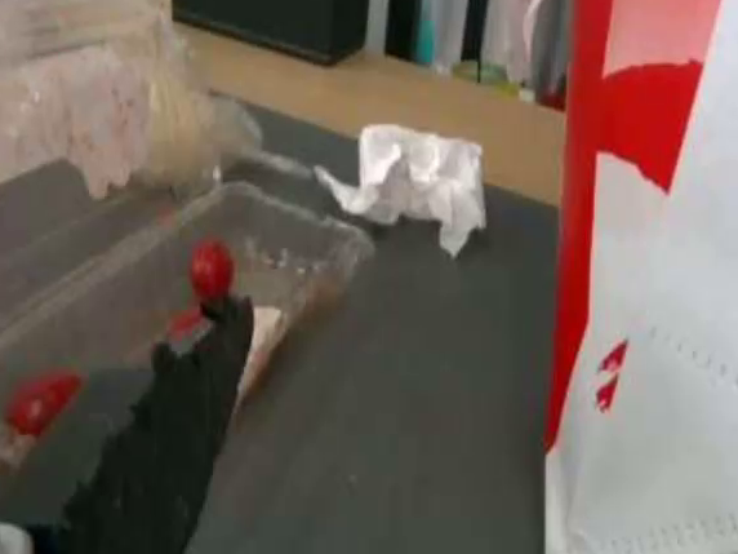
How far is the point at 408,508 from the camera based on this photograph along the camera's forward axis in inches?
10.76

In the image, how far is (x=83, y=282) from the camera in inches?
12.43

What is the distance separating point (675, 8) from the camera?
0.192m

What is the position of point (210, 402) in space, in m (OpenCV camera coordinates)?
(-0.027, 0.016, 0.114)

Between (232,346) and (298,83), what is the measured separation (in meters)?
0.597

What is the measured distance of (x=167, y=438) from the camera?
0.100 metres

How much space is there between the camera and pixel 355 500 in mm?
275

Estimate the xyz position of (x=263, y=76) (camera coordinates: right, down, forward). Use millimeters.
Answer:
(-105, -156, 693)

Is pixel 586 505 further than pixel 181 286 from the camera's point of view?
No

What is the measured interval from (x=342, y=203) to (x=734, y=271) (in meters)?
0.291

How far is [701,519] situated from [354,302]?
0.224 m

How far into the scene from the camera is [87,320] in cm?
31.2

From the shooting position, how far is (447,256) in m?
0.439

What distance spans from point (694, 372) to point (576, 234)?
65 millimetres

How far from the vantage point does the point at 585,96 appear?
0.240 m

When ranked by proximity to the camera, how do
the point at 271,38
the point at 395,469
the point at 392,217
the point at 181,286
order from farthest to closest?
the point at 271,38
the point at 392,217
the point at 181,286
the point at 395,469

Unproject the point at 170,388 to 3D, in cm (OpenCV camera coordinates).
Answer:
(-3.0, 1.3, 10.2)

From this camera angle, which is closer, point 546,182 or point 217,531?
point 217,531

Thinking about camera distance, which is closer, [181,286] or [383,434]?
[383,434]

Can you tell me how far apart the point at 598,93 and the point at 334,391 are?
0.553 ft

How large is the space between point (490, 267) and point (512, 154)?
210mm

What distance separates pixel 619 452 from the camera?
0.718 feet

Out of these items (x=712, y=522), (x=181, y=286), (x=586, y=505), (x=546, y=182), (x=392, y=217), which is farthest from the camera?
(x=546, y=182)
